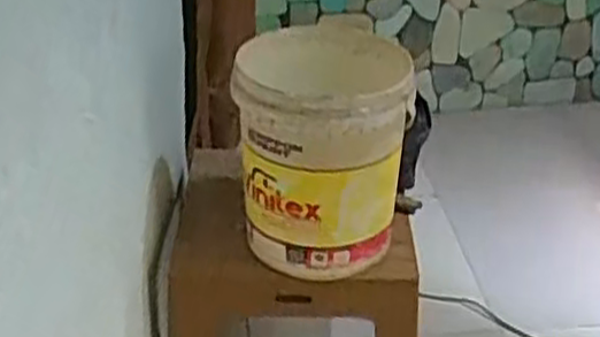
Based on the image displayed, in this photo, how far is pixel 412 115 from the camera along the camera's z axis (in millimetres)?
1465

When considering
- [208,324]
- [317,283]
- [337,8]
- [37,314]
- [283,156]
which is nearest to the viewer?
[37,314]

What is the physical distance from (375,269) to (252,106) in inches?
15.01

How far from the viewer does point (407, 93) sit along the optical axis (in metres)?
1.387

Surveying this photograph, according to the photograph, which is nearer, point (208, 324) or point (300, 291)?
point (300, 291)

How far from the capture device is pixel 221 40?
1.956 m

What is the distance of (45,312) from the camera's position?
3.662 feet

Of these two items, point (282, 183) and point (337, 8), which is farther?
point (337, 8)

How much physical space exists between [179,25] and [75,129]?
590mm

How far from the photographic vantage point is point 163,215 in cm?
166.1

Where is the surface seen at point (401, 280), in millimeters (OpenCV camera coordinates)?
(182, 200, 1603)

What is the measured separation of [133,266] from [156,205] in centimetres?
17.7

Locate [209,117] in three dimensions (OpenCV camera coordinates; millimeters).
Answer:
(-215, -121, 2135)

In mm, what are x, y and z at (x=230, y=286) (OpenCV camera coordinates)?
(-125, 212, 1614)

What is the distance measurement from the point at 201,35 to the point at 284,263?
0.544m

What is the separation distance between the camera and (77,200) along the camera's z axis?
46.34 inches

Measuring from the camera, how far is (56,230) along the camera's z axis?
1141mm

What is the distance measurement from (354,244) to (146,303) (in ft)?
1.227

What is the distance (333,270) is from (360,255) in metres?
0.059

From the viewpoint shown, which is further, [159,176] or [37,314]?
[159,176]

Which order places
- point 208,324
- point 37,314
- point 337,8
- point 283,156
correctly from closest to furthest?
point 37,314 < point 283,156 < point 208,324 < point 337,8

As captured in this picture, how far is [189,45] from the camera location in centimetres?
178.9

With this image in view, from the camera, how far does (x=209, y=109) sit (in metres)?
2.094
